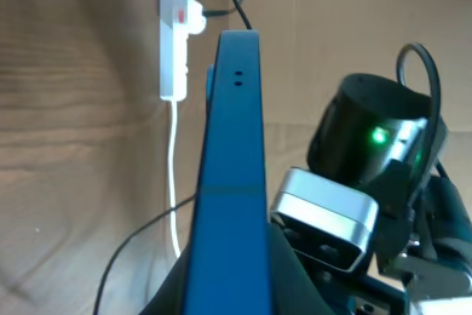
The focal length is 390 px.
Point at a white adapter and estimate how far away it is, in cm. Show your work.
Position in the image: (183, 21)
Edge pixels: (160, 31), (202, 31)
Apparent size = 202 - 160 = 42 px
Actual size ≈ 6.3 cm
Depth = focal length * actual size / apparent size = 390 * 6.3 / 42 = 58.5 cm
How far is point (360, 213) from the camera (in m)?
0.16
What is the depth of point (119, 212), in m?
0.48
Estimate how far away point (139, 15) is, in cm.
52.2
